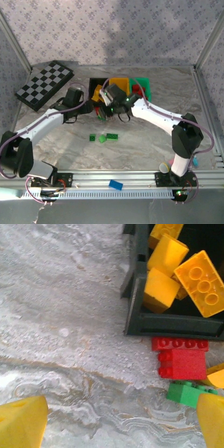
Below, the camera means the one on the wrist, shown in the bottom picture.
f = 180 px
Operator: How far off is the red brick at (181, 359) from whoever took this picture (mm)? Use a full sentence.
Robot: The red brick at (181, 359) is at a depth of 189mm.
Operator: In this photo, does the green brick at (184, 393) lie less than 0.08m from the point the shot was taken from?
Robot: nope
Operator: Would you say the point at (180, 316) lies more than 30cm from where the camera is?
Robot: nope
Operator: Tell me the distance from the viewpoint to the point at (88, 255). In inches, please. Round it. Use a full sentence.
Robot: The distance from the camera to the point at (88, 255) is 9in.
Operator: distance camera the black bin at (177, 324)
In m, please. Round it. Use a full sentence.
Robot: The camera sees the black bin at (177, 324) at a depth of 0.18m.
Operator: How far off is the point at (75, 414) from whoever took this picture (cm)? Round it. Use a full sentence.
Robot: The distance from the camera to the point at (75, 414) is 19cm.
